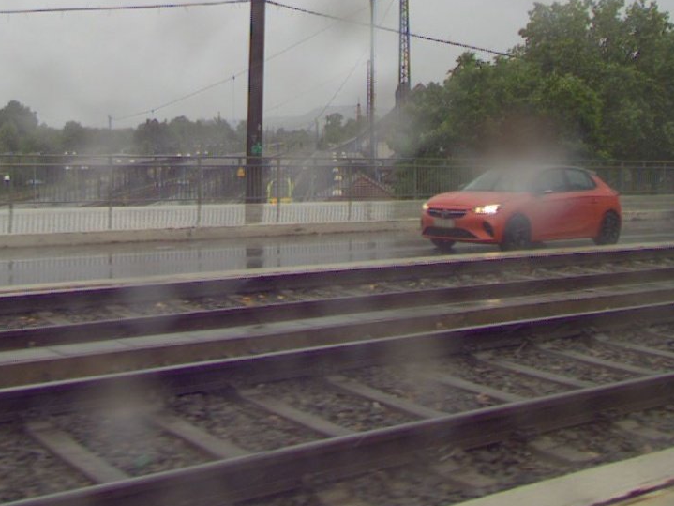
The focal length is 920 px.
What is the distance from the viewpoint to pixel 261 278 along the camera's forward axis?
376 inches

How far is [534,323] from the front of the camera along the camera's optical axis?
7500mm

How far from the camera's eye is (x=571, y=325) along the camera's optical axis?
7783mm

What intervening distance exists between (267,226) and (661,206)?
47.2 ft

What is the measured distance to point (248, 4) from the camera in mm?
24797

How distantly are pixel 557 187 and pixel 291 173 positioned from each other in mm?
10156

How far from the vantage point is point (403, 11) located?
5101 centimetres

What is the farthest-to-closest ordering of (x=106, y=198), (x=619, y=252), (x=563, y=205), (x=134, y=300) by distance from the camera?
(x=106, y=198) → (x=563, y=205) → (x=619, y=252) → (x=134, y=300)

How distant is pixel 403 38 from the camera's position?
51.2m

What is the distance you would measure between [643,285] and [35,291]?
19.0 feet

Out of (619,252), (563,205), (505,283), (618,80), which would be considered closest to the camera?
(505,283)

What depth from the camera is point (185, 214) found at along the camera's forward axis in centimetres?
1872

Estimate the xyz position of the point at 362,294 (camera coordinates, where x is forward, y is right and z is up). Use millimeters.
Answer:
(8369, 194, -341)

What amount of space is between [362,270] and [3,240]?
809 centimetres

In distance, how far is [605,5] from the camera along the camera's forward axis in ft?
270

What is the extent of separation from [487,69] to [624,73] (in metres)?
42.3

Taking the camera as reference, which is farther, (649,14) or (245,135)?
(649,14)

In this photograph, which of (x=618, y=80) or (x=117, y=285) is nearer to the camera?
(x=117, y=285)

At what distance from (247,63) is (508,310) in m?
18.0

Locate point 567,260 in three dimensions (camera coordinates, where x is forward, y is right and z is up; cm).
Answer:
(1259, 286, -5)

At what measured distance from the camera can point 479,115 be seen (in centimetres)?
3791

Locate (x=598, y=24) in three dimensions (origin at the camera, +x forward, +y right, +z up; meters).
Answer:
(82.91, 22.07, 18.94)

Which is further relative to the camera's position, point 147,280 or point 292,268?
point 292,268
